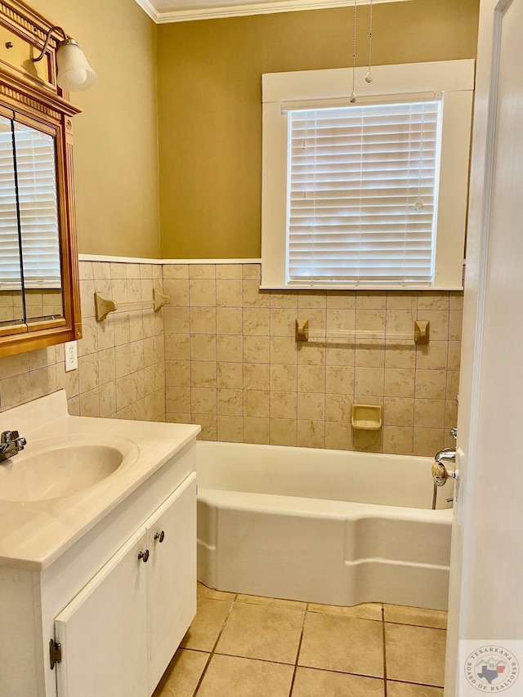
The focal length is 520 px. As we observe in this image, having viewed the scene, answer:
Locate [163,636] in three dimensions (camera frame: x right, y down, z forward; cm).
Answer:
(-32, 93, 167)

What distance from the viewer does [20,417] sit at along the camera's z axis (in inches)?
70.3

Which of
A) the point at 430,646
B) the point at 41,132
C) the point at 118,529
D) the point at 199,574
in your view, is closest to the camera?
the point at 118,529

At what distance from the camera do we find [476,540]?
959 mm

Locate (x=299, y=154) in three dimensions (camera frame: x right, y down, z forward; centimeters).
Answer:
(21, -105, 279)

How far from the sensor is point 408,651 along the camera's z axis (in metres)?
2.00

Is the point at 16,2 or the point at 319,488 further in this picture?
the point at 319,488

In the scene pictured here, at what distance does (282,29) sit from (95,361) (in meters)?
1.98

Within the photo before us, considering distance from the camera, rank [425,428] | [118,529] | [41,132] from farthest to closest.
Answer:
1. [425,428]
2. [41,132]
3. [118,529]

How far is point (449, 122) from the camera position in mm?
2594

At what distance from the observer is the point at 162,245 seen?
2992 millimetres

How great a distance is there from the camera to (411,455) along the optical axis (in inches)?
114

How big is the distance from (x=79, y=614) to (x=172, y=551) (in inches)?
22.0

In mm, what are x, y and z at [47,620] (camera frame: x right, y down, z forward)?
(-448, 571, 1083)

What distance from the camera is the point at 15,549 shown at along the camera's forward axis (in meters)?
1.04

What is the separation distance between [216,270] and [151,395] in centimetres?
80

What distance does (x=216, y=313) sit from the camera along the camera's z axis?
118 inches

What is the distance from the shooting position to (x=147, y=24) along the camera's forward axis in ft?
8.98

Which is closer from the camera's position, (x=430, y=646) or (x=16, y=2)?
(x=16, y=2)

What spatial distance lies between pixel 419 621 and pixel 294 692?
67 centimetres

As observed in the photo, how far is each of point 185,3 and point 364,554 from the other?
2.88 metres

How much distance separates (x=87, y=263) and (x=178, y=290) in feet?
2.67

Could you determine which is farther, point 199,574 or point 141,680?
point 199,574
